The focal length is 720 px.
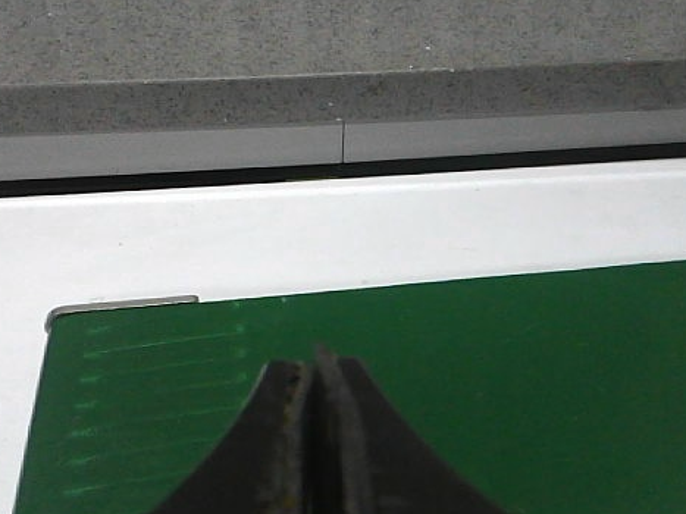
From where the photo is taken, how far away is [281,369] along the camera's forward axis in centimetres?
11.6

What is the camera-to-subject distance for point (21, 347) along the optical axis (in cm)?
44.5

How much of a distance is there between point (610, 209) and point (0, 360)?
44.0cm

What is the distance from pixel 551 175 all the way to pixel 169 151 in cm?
30.3

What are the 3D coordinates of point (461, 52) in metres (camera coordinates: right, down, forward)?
(0.088, -0.152, 0.537)

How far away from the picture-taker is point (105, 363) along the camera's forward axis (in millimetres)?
355

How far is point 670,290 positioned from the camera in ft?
1.319

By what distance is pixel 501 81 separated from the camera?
532 mm

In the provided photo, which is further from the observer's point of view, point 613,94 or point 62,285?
point 613,94

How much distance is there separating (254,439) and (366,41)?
0.494m

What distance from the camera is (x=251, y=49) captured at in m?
0.534

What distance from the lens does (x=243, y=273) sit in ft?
1.634

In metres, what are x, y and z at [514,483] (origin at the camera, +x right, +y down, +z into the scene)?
(0.073, 0.097, 0.316)

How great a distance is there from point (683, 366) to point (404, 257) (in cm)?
20.1

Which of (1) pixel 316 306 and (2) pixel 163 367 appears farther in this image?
(1) pixel 316 306

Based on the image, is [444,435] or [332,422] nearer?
[332,422]

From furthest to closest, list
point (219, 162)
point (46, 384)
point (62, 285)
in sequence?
point (219, 162) → point (62, 285) → point (46, 384)

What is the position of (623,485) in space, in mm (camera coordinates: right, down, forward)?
(119, 97, 317)

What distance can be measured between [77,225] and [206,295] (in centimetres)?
12.7

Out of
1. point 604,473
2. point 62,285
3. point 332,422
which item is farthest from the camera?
point 62,285

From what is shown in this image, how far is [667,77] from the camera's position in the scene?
547 millimetres

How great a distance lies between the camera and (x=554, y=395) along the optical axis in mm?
350

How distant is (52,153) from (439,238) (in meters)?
0.298
